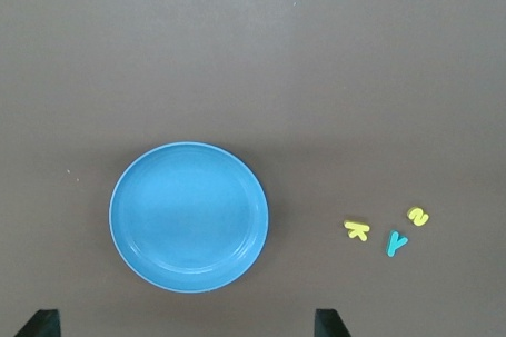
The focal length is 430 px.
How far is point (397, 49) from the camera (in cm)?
51.8
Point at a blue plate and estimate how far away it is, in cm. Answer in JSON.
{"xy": [188, 215], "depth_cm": 55.8}
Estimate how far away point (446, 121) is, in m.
0.536
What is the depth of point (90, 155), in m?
0.545
